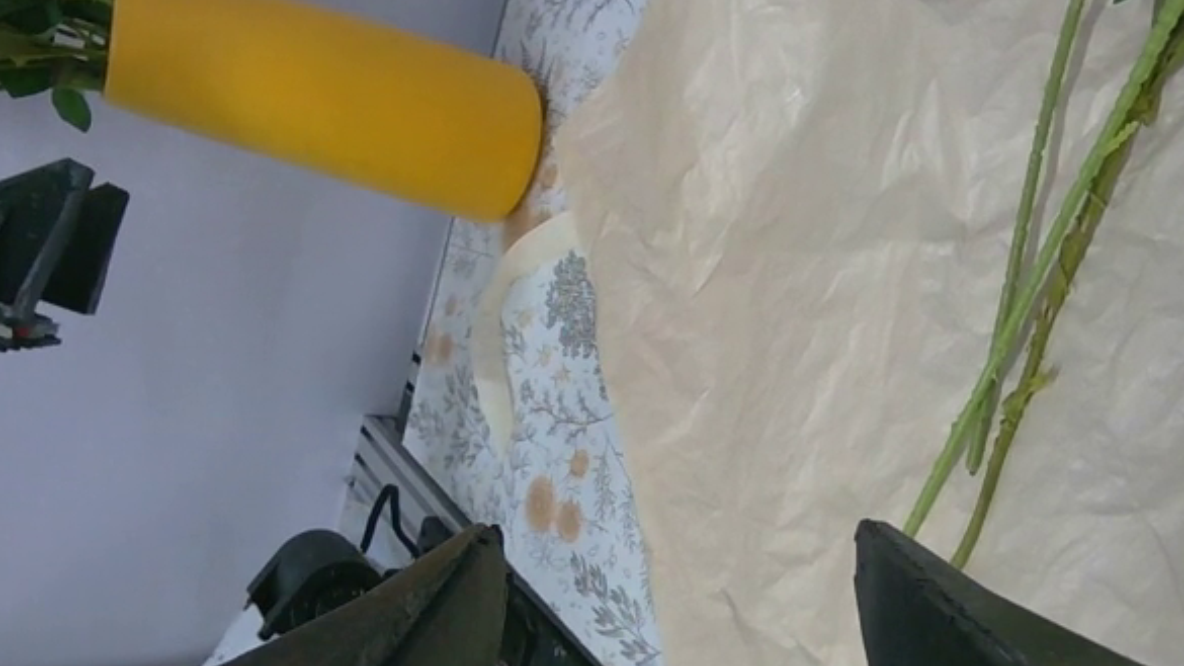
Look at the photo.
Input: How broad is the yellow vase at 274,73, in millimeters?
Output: 101
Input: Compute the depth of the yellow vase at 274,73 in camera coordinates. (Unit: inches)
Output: 21.5
